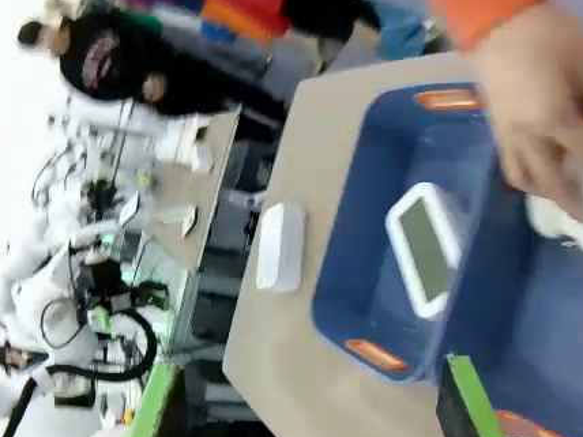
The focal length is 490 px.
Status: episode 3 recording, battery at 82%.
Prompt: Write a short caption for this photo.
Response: A hand reaching over blue bins on a table

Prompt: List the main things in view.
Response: blue bins, white case, white device with grey screen, table, hand, person in black

Prompt: Check which of the basket located at (349, 287) and the table located at (284, 341) is farther from the camera.
Response: The table

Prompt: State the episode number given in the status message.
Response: 3

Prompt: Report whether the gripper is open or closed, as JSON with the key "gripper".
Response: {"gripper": "open"}

